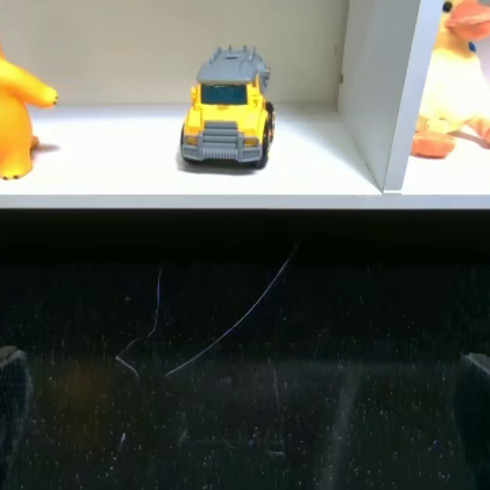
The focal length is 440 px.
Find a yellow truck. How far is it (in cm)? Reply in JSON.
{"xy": [227, 131], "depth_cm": 30.5}
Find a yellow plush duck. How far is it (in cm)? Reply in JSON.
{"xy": [455, 93], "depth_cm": 34.0}
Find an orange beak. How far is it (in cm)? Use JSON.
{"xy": [482, 25], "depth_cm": 32.6}
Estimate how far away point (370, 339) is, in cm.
31.4
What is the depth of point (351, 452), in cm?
24.4
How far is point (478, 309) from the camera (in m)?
0.337
